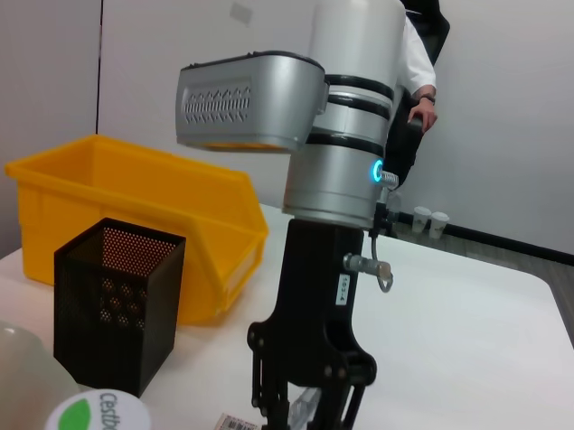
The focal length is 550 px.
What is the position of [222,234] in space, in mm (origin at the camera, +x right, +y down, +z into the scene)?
(-70, 21, 594)

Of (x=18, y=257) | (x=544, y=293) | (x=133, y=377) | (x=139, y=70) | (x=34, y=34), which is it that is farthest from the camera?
(x=139, y=70)

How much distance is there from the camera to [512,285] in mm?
719

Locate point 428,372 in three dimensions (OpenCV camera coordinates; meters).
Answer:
(0.131, 0.146, 0.515)

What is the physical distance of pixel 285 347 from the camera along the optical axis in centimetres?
30.5

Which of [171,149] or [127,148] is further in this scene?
[171,149]

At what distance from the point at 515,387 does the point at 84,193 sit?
42.7 centimetres

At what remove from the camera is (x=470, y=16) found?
7.952 ft

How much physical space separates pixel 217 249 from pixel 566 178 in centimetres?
251.9

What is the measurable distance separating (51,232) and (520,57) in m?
2.428

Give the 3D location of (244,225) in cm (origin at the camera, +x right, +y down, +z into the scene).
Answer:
(-4.6, 1.1, 59.1)

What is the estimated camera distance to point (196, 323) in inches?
20.51

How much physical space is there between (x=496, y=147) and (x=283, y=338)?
101.62 inches

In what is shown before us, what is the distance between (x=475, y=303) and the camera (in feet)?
2.153

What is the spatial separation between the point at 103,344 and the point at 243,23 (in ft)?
1.704

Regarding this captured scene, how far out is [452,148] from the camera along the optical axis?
8.809 ft

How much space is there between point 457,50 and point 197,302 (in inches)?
91.10

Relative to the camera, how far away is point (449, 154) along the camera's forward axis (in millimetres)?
2701

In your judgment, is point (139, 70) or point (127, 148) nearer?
point (127, 148)

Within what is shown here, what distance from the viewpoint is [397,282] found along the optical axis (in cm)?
67.1

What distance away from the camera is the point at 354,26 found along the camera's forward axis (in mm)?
278

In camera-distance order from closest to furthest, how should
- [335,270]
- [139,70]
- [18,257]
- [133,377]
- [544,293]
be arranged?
1. [335,270]
2. [133,377]
3. [18,257]
4. [544,293]
5. [139,70]

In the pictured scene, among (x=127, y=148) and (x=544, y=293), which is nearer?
(x=127, y=148)
